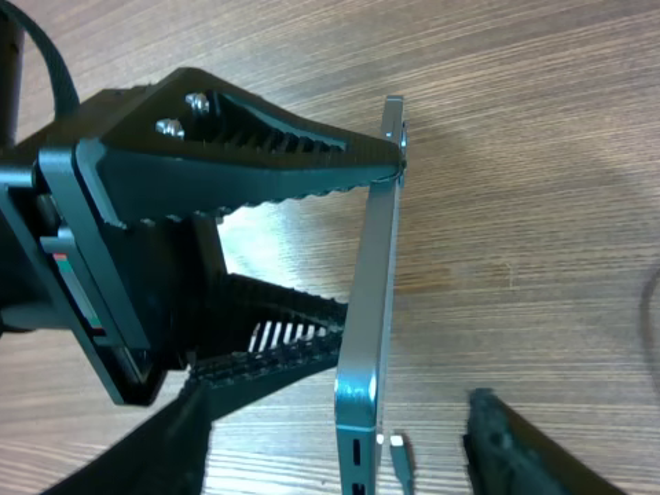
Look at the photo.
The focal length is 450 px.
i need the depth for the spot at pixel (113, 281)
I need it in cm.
It's roughly 12.7 centimetres from the lens.
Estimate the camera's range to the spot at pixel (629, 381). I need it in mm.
Its depth is about 264 millimetres.
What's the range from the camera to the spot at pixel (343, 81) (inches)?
Estimated at 13.2 inches.
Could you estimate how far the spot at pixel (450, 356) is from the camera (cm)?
30.2 centimetres.
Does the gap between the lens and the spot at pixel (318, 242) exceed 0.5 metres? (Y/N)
N
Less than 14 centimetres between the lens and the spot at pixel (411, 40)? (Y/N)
N
